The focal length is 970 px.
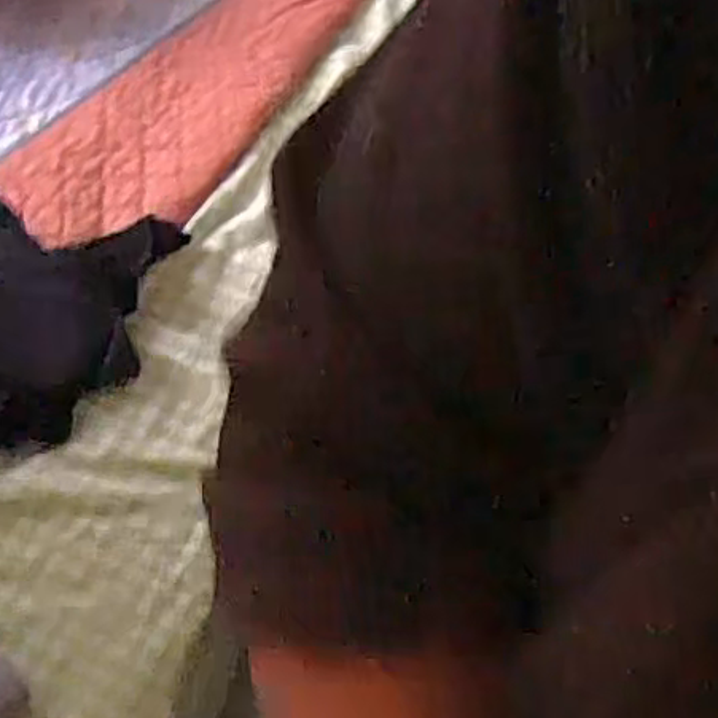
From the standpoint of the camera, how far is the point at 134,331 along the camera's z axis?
875 millimetres

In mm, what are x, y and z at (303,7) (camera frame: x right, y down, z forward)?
(-65, -356, 1049)

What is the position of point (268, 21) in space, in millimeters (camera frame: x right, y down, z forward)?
(-99, -340, 1037)

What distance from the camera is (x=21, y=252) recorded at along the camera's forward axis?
856mm

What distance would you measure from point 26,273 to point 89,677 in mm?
366

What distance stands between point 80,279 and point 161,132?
18.2 centimetres

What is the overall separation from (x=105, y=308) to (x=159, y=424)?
0.425 feet

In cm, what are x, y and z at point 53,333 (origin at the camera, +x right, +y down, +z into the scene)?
(-27.9, -2.3, 86.0)

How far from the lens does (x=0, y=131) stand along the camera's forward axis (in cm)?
94.8

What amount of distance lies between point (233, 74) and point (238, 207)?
164 millimetres

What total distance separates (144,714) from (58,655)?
8.0 cm

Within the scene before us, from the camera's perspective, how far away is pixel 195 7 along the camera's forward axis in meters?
1.040

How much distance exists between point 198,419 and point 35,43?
1.534 feet

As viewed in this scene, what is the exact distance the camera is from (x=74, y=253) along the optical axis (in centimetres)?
86.7

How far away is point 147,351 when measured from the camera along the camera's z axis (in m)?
0.867

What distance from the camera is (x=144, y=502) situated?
782 millimetres

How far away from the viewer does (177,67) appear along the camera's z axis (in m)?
1.002

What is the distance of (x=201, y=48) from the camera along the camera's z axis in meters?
1.021
